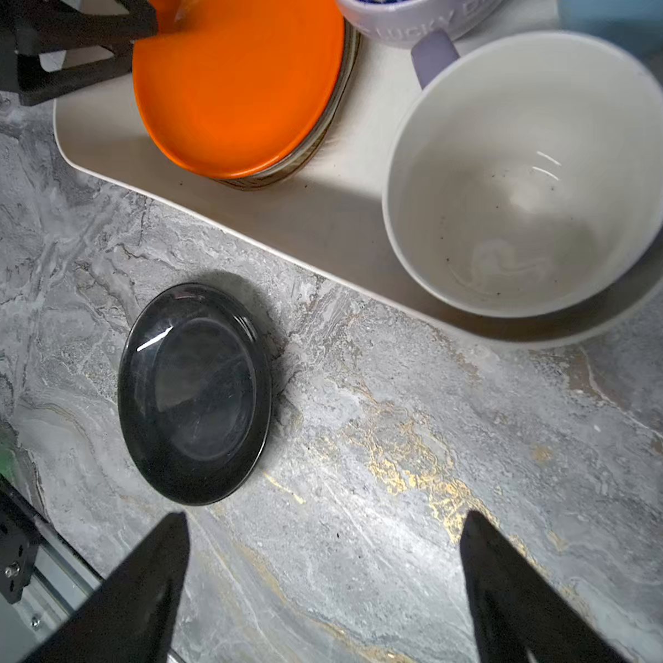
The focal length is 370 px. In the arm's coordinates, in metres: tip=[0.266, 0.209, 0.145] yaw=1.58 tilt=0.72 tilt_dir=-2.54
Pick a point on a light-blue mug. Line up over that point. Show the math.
Light-blue mug: pixel (641, 26)
Spot straight below the gripper: (422, 438)
Offset right in the picture ≈ 0.105 m
Offset up in the picture ≈ 0.172 m
Picture right, in the arm's axes = (cos(yaw), sin(yaw)) = (cos(1.58), sin(1.58)) = (-0.009, 1.000)
Picture up, in the arm's axes = (-sin(yaw), cos(yaw)) = (-1.000, -0.009)
Move = offset right × picture right + offset up × picture up = 0.105 × (-0.009, 1.000) + 0.172 × (-1.000, -0.009) = (-0.173, 0.103) m
Goal = tip + move = (0.266, 0.209) + (-0.173, 0.103) = (0.093, 0.312) m
Length of the move = √((-0.173)² + 0.103²) = 0.201 m
Lined up to begin with (within 0.02 m)? 0.201 ≥ 0.02, so no
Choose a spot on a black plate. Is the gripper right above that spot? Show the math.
Black plate: pixel (195, 371)
Spot straight below the gripper: (422, 438)
Offset right in the picture ≈ -0.173 m
Offset up in the picture ≈ 0.037 m
Picture right, in the arm's axes = (cos(yaw), sin(yaw)) = (cos(1.58), sin(1.58)) = (-0.009, 1.000)
Picture up, in the arm's axes = (-sin(yaw), cos(yaw)) = (-1.000, -0.009)
Move = offset right × picture right + offset up × picture up = -0.173 × (-0.009, 1.000) + 0.037 × (-1.000, -0.009) = (-0.035, -0.173) m
Goal = tip + move = (0.266, 0.209) + (-0.035, -0.173) = (0.231, 0.036) m
Length of the move = √((-0.035)² + (-0.173)²) = 0.177 m
Lined up (within 0.02 m)? 0.177 ≥ 0.02, so no
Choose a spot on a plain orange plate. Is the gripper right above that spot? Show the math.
Plain orange plate: pixel (236, 79)
Spot straight below the gripper: (422, 438)
Offset right in the picture ≈ -0.112 m
Offset up in the picture ≈ 0.225 m
Picture right, in the arm's axes = (cos(yaw), sin(yaw)) = (cos(1.58), sin(1.58)) = (-0.009, 1.000)
Picture up, in the arm's axes = (-sin(yaw), cos(yaw)) = (-1.000, -0.009)
Move = offset right × picture right + offset up × picture up = -0.112 × (-0.009, 1.000) + 0.225 × (-1.000, -0.009) = (-0.224, -0.114) m
Goal = tip + move = (0.266, 0.209) + (-0.224, -0.114) = (0.042, 0.095) m
Length of the move = √((-0.224)² + (-0.114)²) = 0.251 m
Lined up (within 0.02 m)? 0.251 ≥ 0.02, so no
